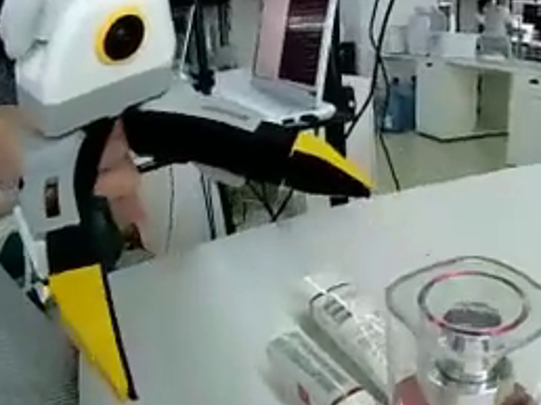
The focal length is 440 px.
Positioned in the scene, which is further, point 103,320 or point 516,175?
point 516,175

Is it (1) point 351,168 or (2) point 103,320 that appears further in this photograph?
(1) point 351,168

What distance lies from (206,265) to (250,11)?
509.4 cm

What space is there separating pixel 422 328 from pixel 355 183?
133 mm

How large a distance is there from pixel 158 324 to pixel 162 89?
24.9cm

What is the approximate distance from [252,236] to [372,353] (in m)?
0.29

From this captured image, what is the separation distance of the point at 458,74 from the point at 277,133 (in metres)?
3.61

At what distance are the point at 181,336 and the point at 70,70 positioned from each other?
10.48 inches

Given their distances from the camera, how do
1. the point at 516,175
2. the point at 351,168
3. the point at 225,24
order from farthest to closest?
1. the point at 225,24
2. the point at 516,175
3. the point at 351,168

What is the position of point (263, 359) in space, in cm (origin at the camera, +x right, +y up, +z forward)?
(-0.9, -12.1, 32.9)

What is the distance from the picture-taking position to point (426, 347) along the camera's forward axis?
102mm

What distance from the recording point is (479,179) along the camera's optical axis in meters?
0.64

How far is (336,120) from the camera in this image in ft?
1.94

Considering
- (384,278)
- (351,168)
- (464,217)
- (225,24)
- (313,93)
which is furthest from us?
(225,24)

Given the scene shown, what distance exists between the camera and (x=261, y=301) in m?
0.41

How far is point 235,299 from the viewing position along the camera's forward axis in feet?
1.38

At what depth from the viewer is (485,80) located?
11.156ft

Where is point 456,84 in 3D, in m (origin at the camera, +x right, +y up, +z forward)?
(1.474, 1.036, 3.379)

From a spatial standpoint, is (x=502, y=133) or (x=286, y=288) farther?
(x=502, y=133)

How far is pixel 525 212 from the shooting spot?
508 mm

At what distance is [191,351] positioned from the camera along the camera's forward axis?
354 mm

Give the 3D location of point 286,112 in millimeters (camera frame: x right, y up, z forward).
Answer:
(16, 115, 561)

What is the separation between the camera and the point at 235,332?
369 millimetres
